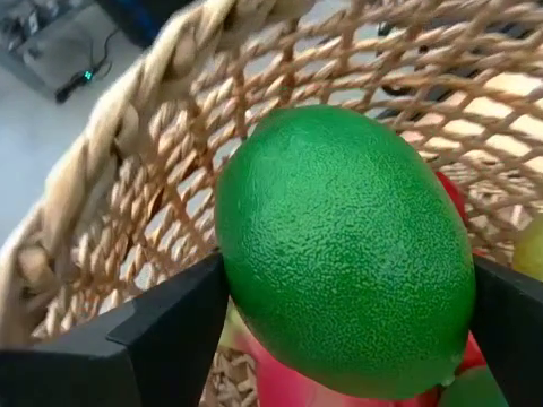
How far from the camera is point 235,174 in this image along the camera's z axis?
0.315ft

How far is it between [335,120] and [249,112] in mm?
107

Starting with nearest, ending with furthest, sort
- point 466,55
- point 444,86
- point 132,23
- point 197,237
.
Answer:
point 466,55 → point 444,86 → point 197,237 → point 132,23

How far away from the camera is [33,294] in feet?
0.300

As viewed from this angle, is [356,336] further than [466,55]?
No

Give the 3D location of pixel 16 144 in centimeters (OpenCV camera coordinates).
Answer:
(-147.5, -34.5, 227.4)

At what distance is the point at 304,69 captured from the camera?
0.554 ft

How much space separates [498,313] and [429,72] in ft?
0.469

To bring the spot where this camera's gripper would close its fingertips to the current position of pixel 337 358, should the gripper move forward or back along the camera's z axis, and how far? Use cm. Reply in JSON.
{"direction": "back", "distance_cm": 2.4}

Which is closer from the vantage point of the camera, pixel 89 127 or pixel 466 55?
pixel 89 127

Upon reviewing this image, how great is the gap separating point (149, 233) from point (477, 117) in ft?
0.663

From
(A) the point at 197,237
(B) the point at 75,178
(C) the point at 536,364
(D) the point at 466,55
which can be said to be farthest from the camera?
(A) the point at 197,237

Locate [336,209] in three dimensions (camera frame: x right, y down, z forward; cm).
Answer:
(1.5, 0.1, 8.1)

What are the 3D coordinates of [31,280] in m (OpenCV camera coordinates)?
(-0.054, 0.018, 0.088)

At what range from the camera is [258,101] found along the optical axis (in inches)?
7.06

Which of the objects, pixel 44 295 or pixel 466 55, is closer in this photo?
pixel 44 295

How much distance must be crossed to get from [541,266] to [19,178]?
2.440 m

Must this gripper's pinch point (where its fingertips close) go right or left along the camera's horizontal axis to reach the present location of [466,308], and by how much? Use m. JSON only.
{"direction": "right", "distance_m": 0.026}

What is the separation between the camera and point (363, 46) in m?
0.158

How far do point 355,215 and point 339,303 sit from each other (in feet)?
0.066

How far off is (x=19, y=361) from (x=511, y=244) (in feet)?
0.920

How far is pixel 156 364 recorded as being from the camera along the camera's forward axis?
0.068 metres

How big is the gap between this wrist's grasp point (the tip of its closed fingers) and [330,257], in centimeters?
2.9

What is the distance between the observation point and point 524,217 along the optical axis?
235mm

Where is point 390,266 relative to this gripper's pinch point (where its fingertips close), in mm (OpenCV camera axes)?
(5, -6, -29)

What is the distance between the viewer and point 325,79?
18.2 centimetres

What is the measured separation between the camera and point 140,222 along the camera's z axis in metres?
0.189
